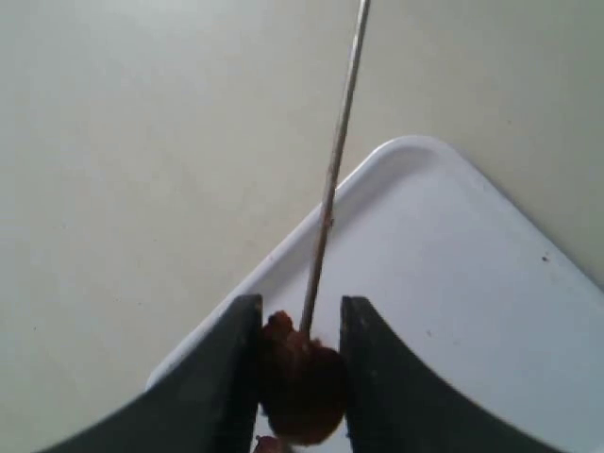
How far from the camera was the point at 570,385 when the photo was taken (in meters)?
0.221

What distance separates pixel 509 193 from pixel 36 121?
34.2cm

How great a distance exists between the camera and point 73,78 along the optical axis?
1.148 ft

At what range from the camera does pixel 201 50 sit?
305 mm

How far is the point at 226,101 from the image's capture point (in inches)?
11.72

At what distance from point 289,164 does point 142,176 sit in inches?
4.44

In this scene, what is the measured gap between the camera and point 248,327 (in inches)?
3.80

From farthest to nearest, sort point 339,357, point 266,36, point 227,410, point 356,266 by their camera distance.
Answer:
point 266,36
point 356,266
point 339,357
point 227,410

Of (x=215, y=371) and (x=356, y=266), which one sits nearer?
(x=215, y=371)

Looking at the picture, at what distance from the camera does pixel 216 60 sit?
300mm

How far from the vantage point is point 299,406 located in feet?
0.335

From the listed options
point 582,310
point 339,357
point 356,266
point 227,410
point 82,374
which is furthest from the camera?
point 82,374

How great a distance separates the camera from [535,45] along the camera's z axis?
8.96 inches

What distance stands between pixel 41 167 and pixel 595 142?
1.203 ft

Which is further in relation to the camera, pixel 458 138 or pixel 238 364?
pixel 458 138

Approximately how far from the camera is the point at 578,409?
8.63 inches

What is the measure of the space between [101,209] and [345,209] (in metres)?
0.187

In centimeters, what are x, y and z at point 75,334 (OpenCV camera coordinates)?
(-16.7, 9.6, 34.9)

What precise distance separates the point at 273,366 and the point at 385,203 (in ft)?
0.536

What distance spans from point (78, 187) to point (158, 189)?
0.073m

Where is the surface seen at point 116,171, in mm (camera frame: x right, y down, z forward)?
(-131, -24, 334)

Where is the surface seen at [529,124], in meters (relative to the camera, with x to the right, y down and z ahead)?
(0.112, -0.040, 0.228)

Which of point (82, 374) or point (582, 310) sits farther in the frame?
point (82, 374)
